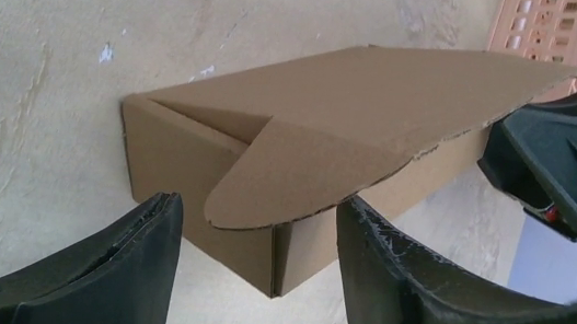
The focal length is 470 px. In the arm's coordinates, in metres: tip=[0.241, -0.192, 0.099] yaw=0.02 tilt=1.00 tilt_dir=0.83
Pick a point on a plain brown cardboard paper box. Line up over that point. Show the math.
Plain brown cardboard paper box: at (276, 138)
Where the gripper would land: (185, 179)
Error right in the picture ≈ 0.004 m
Error up in the picture ≈ 0.021 m
Picture right, in the arm's axes = (cos(yaw), sin(yaw)) = (cos(0.02), sin(0.02)) = (1.000, 0.020)
Picture up, in the arm's axes = (-sin(yaw), cos(yaw)) = (-0.020, 1.000)
Move = error right × picture right + error up × picture up = 0.004 × (1.000, 0.020) + 0.021 × (-0.020, 1.000) = (0.004, 0.021) m
New position = tip + move = (0.241, -0.192) + (0.004, 0.021) = (0.245, -0.171) m
Length of the move = √(0.004² + 0.021²) = 0.021 m
Lined up to begin with (within 0.02 m)? 0.021 ≥ 0.02, so no
